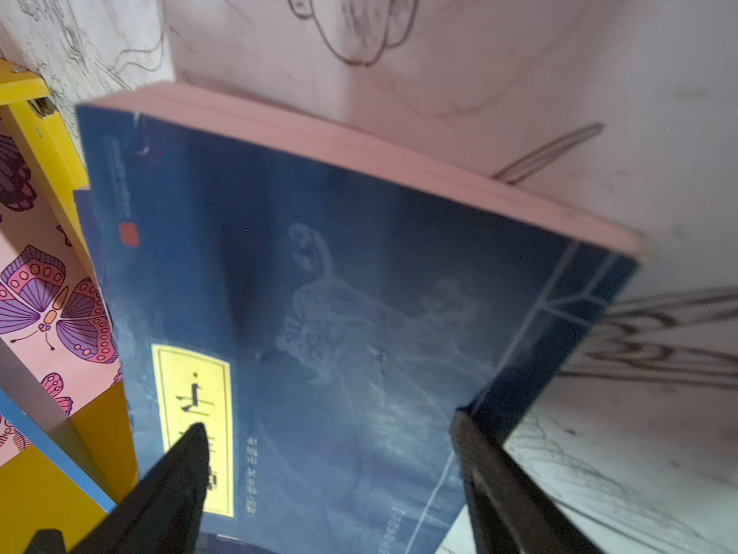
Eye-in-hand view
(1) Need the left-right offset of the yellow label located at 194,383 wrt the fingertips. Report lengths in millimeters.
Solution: left by 49
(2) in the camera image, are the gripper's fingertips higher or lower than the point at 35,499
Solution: higher
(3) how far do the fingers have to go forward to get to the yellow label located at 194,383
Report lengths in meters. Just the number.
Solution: 0.028
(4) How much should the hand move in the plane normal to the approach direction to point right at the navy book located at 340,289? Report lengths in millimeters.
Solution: right by 3, up by 39
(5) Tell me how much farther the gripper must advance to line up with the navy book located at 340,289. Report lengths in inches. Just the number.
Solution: 0.5
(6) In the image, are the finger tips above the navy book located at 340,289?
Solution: no
